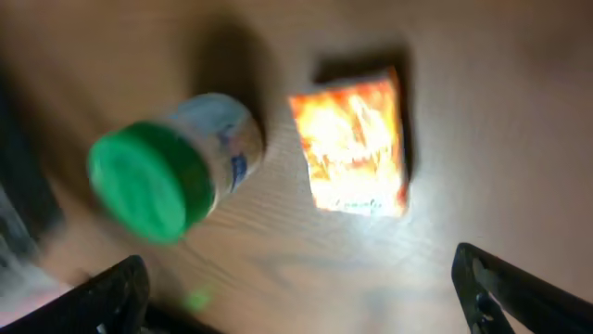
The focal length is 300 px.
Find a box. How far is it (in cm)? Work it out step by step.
Position in the image: (357, 147)
Edge pixels: (307, 164), (403, 141)
Apparent size = √((403 - 307)² + (164 - 141)²) = 99 px
Actual size ≈ 5.2 cm
Distance = focal length × actual size / apparent size = 300 × 5.2 / 99 = 15.8 cm
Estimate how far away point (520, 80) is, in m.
0.14
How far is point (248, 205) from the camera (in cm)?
24.9
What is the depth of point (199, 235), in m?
0.30
